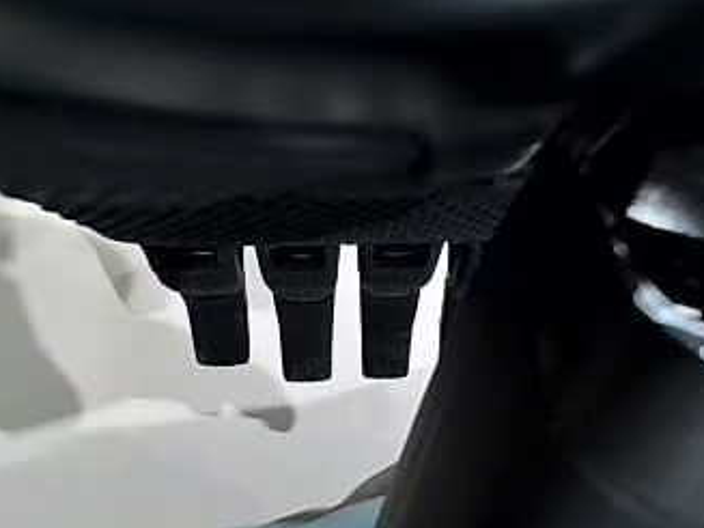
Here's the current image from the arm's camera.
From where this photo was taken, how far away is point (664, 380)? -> 4.6 centimeters
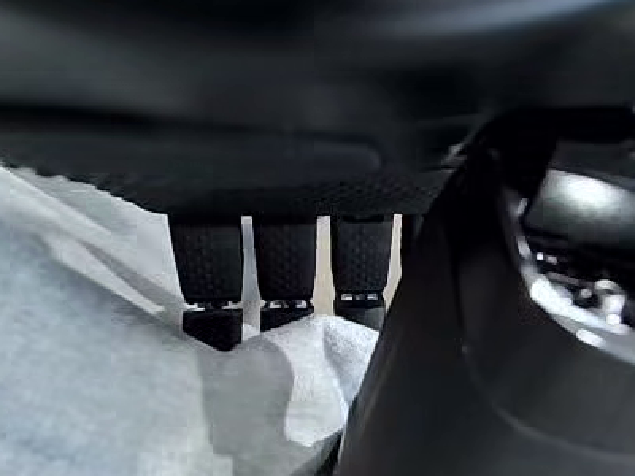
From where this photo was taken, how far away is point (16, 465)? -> 9.1 centimeters
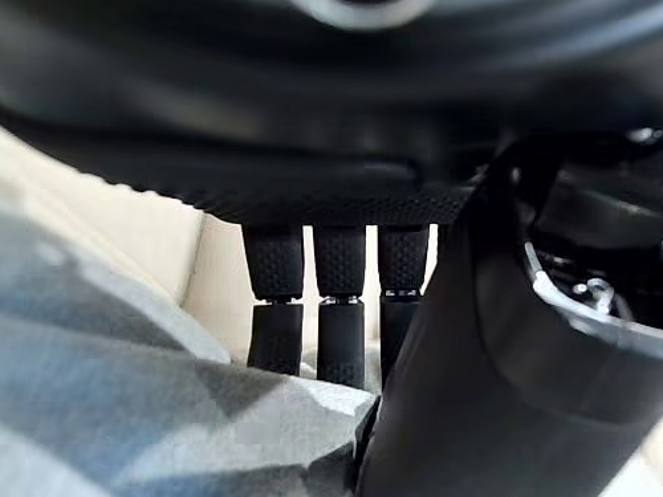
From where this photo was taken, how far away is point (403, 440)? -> 6.8 centimeters
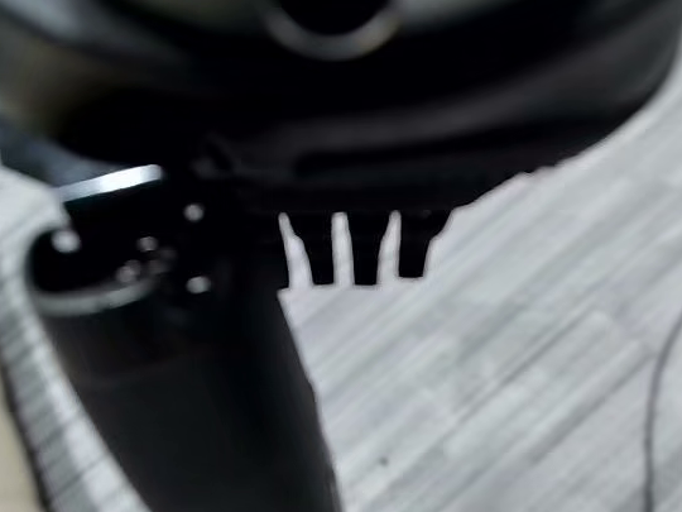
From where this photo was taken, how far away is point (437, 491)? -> 57.8 centimeters
